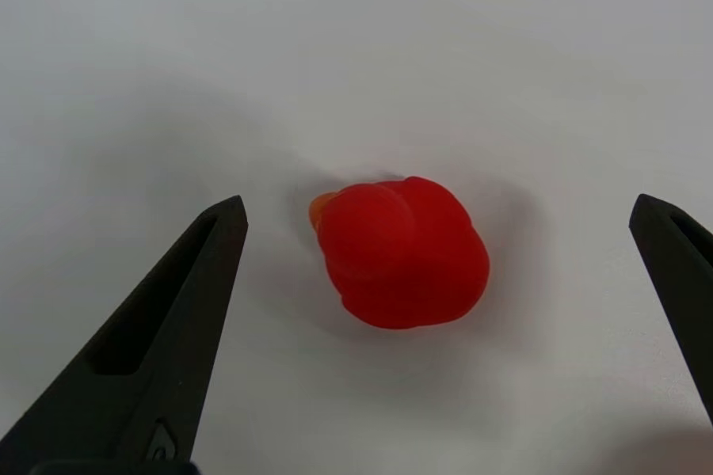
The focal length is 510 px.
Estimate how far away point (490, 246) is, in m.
0.171
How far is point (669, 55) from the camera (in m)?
0.175
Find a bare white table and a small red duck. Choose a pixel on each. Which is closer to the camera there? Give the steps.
Bare white table: pixel (604, 62), depth ≈ 17.7 cm
Small red duck: pixel (402, 256), depth ≈ 13.7 cm
Comparison: 13.7 < 17.7
Closer to the camera: small red duck
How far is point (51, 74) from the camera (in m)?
0.203
